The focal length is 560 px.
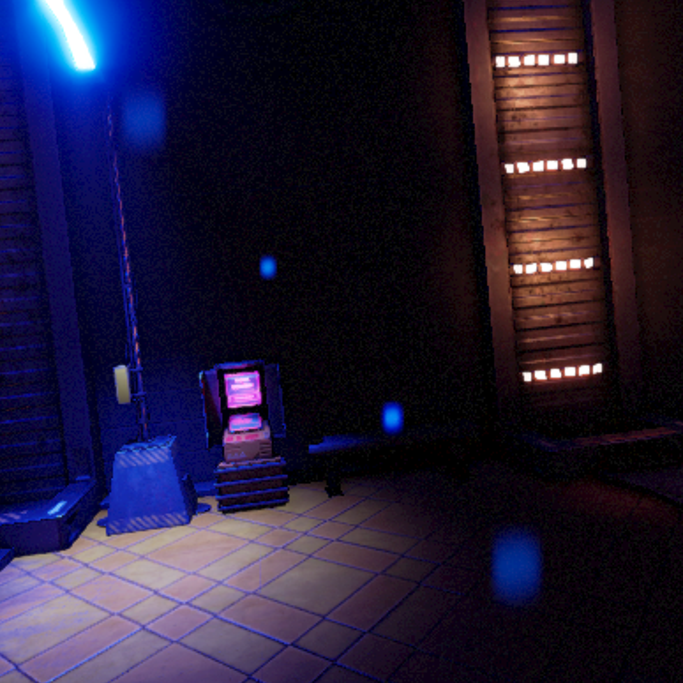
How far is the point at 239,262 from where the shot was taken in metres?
8.80

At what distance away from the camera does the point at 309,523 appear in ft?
23.0

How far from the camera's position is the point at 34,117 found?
786 centimetres

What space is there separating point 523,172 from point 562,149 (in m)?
0.77

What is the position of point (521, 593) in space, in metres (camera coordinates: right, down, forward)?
(1.55, 2.17, 4.99)

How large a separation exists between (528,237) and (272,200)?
13.8ft

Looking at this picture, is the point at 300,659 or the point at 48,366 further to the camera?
the point at 48,366

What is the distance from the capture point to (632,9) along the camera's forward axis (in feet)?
31.5

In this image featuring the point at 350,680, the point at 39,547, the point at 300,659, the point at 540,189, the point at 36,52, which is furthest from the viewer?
the point at 540,189

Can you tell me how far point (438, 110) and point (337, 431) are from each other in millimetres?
5459

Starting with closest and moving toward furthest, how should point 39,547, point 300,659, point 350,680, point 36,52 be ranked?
point 350,680 < point 300,659 < point 39,547 < point 36,52

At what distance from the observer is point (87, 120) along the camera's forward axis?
8355 millimetres

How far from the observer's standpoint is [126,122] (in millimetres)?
8439

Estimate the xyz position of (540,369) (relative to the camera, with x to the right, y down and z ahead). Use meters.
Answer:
(3.26, 0.45, 9.42)

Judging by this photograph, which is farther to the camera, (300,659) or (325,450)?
(325,450)

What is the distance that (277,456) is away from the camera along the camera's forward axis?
7.82 metres

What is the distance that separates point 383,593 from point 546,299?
5955 millimetres

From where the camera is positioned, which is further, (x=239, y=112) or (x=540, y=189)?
(x=540, y=189)

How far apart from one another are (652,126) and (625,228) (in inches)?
78.7

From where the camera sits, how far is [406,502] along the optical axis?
24.5 feet

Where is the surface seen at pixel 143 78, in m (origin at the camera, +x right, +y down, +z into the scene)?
(-3.03, -4.03, 8.45)

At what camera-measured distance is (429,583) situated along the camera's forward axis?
5.30m

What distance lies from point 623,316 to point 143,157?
8.05 metres
